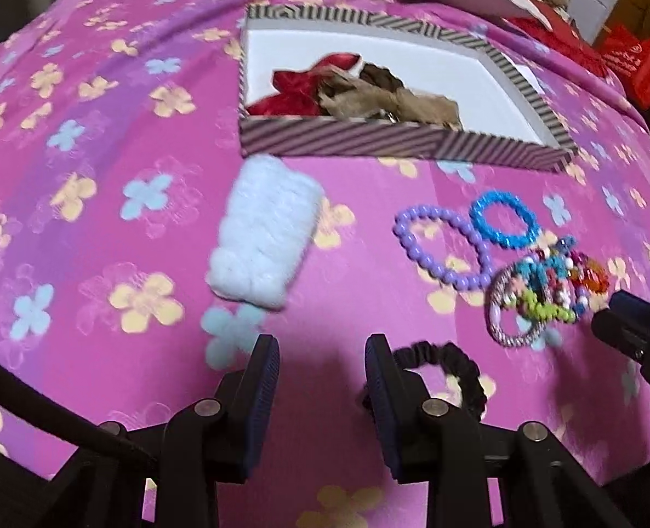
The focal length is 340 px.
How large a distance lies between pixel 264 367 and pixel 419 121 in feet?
0.728

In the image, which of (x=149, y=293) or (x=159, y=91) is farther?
(x=159, y=91)

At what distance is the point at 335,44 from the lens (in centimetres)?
32.8

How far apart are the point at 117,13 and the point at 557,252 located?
0.654 m

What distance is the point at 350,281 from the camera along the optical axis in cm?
19.8

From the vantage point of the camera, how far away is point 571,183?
293 mm

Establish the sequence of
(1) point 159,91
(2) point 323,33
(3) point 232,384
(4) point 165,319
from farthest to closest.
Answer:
(2) point 323,33
(1) point 159,91
(4) point 165,319
(3) point 232,384

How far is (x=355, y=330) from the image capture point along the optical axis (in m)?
0.184

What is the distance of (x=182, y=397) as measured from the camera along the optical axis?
0.152 m

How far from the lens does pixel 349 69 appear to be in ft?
0.826

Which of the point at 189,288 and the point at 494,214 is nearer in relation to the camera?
the point at 189,288

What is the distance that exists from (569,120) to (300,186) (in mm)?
466

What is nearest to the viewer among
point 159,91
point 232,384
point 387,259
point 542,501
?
point 542,501

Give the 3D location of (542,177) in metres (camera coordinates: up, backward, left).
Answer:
(0.088, -0.284, -0.222)

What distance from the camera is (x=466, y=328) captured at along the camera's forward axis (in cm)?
19.5

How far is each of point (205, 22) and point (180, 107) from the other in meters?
0.188

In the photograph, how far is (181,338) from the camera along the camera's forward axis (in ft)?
0.546

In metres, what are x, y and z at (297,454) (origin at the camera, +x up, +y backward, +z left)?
(-0.095, -0.149, 0.013)

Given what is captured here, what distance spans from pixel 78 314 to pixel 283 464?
5.64 inches

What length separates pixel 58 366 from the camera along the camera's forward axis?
0.466 ft

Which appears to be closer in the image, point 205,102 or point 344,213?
point 344,213

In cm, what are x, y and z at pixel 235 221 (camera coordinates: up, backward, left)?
(2.1, -16.5, 4.5)

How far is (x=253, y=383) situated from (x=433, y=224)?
18.0 cm
